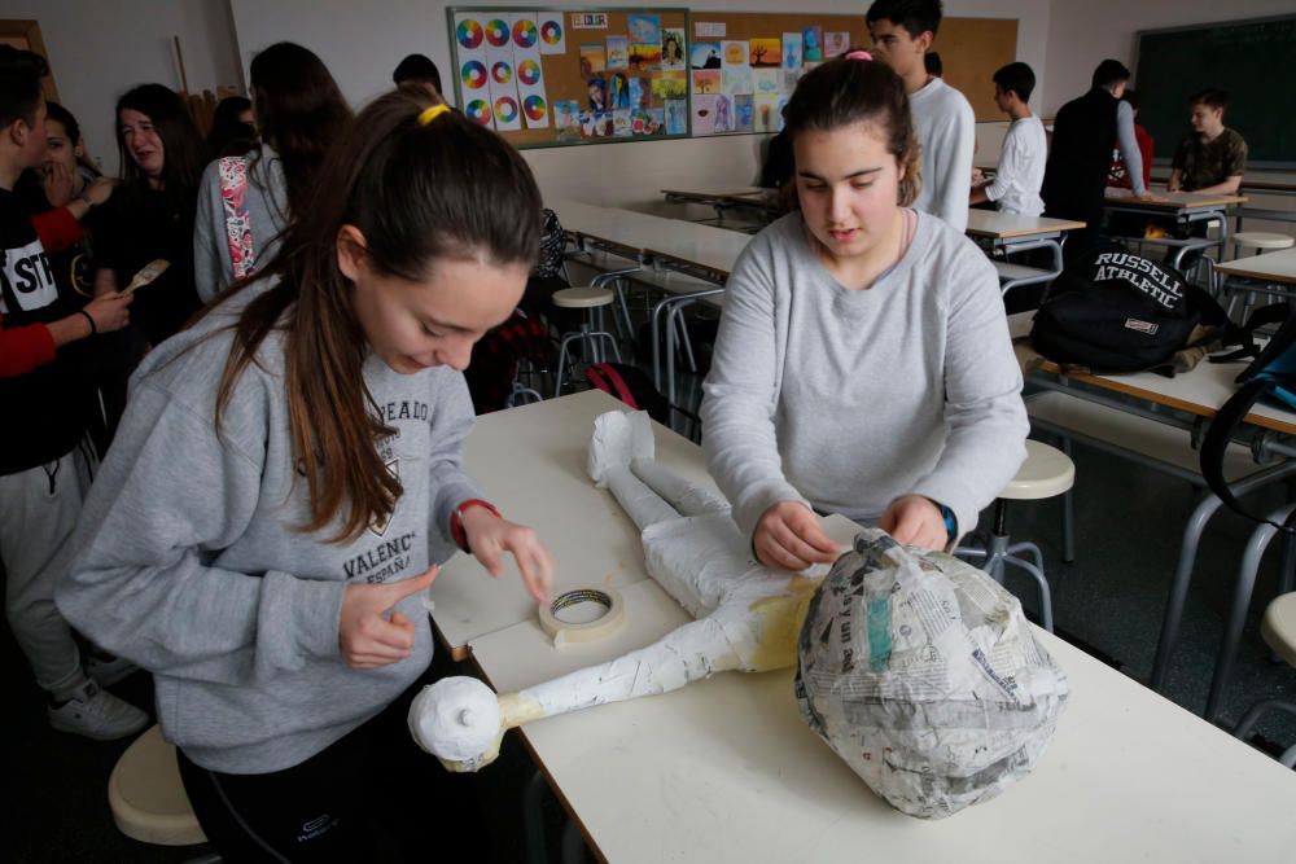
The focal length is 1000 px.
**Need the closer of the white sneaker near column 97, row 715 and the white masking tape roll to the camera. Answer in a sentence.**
The white masking tape roll is the nearer one.

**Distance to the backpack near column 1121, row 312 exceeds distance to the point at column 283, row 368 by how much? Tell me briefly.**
Just about 1.30 m.

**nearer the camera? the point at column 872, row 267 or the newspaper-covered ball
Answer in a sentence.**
The newspaper-covered ball is closest.

